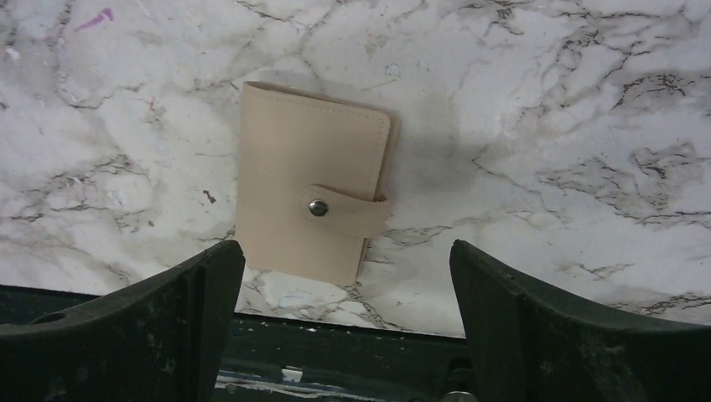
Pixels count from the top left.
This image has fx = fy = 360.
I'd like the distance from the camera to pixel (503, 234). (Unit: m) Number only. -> 0.197
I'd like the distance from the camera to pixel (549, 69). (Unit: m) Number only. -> 0.159
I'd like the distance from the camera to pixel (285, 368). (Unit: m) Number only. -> 0.279
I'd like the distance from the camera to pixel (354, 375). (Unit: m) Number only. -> 0.268
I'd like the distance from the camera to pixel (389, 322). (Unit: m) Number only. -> 0.239
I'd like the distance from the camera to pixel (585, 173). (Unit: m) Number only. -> 0.175
